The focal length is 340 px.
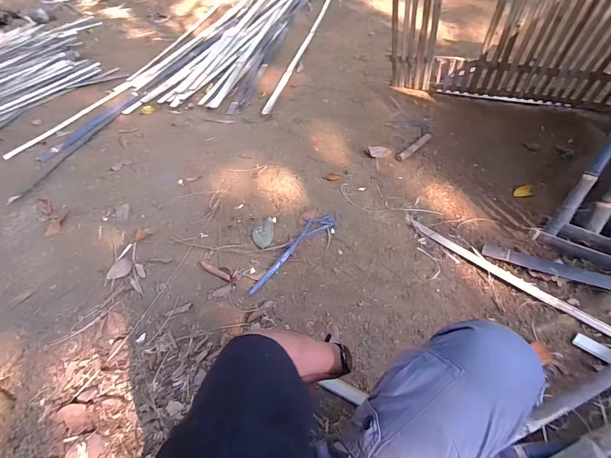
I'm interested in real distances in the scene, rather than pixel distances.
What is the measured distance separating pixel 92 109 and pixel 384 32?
1821mm

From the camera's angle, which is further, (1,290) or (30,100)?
(30,100)

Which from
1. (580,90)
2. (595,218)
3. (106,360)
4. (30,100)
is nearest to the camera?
(106,360)

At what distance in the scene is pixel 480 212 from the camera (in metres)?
1.281

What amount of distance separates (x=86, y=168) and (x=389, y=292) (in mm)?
1370

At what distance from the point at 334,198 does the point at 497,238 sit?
0.575 m

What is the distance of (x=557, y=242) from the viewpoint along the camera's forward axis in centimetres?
107.8

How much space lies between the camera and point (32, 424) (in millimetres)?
836

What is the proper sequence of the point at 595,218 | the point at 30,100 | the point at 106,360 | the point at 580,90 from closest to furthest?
1. the point at 106,360
2. the point at 595,218
3. the point at 580,90
4. the point at 30,100

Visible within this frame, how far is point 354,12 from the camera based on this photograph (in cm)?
243.2

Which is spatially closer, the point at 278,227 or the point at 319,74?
the point at 278,227

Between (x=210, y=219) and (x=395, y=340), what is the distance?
75.7cm

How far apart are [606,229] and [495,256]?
1.025 ft

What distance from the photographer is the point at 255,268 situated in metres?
1.109

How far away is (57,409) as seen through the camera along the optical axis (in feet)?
2.772

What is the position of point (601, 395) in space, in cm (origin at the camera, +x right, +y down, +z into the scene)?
(70.1, 39.5, 83.7)

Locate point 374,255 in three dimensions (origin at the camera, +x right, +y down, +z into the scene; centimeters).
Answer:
(22.4, 8.7, 113.0)

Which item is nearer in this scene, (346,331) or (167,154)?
(346,331)

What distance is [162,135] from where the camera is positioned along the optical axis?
1657mm

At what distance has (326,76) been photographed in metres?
1.903

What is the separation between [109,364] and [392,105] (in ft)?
5.148

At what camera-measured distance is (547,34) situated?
1.347m

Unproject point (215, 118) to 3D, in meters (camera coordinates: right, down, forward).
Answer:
(-0.457, -0.557, 1.726)
